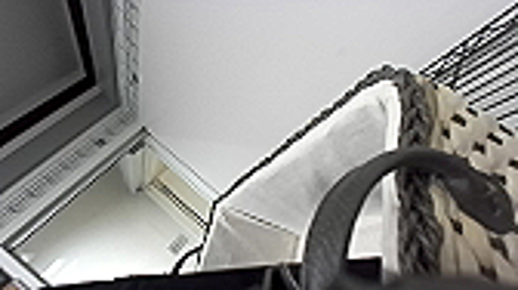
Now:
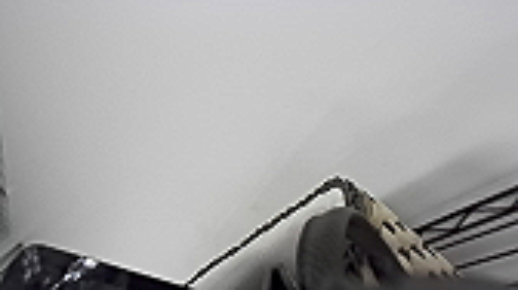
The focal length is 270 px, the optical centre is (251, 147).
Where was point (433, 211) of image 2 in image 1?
[502, 6]
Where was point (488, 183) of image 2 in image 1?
out of view
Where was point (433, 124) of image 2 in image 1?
out of view
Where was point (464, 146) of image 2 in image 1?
out of view
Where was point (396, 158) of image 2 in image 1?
out of view
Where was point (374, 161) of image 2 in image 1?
out of view
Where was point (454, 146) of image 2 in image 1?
out of view
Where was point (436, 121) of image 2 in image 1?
out of view
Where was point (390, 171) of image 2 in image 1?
out of view
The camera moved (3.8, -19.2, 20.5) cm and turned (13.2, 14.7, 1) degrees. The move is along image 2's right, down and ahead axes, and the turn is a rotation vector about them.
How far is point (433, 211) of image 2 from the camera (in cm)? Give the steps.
Match in image 1: (502, 6)
Lens distortion: small
Corrected for the turn = (502, 6) rotated by (-13.2, -14.7, -1) degrees = (382, 91)
Shift in y = 91 − 211 = -120 px
Pixels from centre = 91 − 147 = -56 px
Depth = (focal length × move down − pixels from centre × move ahead) / shift = (270 × (-19.2) − (-56) × 20.5) / (-120) = (-5184 − (-1148)) / (-120) = -4036 / (-120) = 33.6 cm
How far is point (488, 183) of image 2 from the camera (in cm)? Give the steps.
Match in image 1: out of view, so can't triangulate
Depth ≈ 28.8 cm
